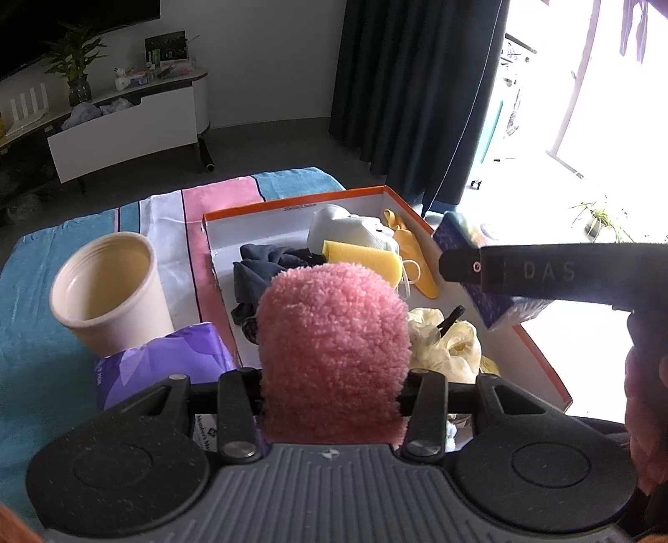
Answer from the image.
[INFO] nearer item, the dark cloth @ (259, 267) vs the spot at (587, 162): The dark cloth @ (259, 267).
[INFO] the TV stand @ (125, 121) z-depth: 793 millimeters.
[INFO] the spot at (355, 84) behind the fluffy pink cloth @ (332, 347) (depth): 1125 millimeters.
